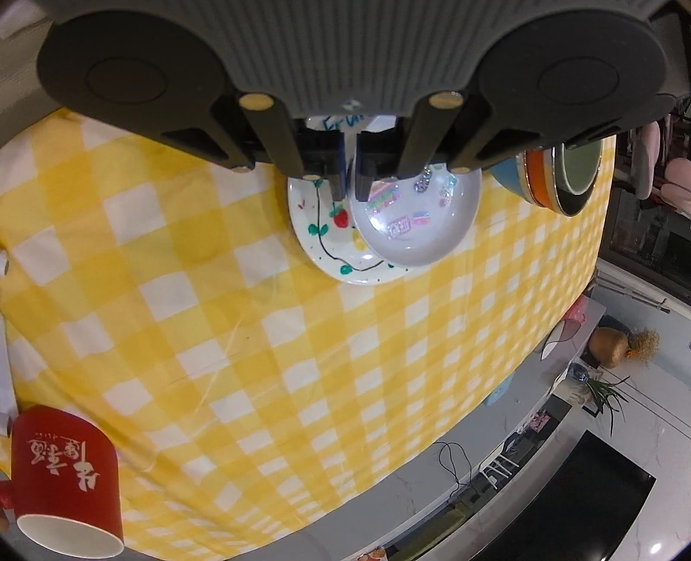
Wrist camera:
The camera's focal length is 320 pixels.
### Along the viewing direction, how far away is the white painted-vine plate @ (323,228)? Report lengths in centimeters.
The white painted-vine plate @ (323,228) sits about 19.4cm away.

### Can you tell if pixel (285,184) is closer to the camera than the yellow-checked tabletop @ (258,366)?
yes

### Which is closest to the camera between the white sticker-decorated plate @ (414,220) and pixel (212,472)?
The white sticker-decorated plate @ (414,220) is closer to the camera.

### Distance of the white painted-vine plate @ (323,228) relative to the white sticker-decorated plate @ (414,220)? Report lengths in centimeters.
That's roughly 5.5cm.

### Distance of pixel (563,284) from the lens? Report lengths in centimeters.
The depth is 57.6cm.

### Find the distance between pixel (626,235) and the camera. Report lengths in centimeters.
Roughly 209.1cm from the viewpoint.

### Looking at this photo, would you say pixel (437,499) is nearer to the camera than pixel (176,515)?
no

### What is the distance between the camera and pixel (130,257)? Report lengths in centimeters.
15.0cm.

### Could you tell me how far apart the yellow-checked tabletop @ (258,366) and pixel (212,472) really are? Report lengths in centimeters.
Around 13.7cm.

